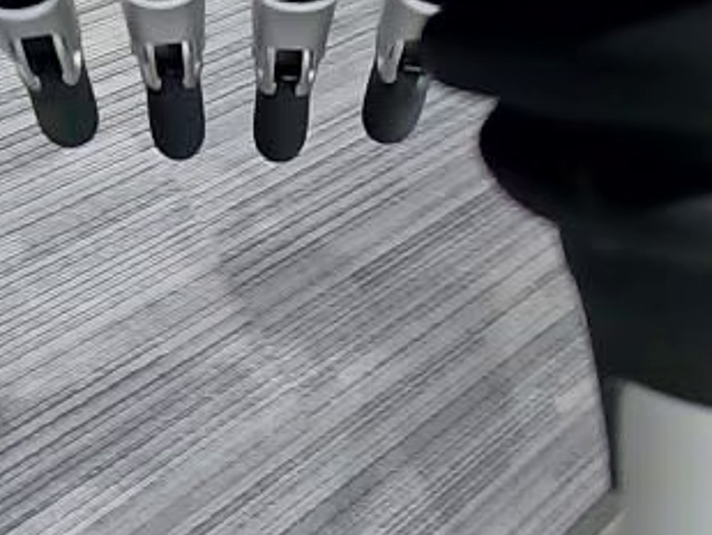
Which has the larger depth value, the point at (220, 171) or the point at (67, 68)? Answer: the point at (220, 171)
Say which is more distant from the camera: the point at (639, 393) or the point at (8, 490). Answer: the point at (8, 490)
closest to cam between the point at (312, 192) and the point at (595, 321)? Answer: the point at (595, 321)
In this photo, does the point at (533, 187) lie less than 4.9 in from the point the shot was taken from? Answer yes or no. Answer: yes
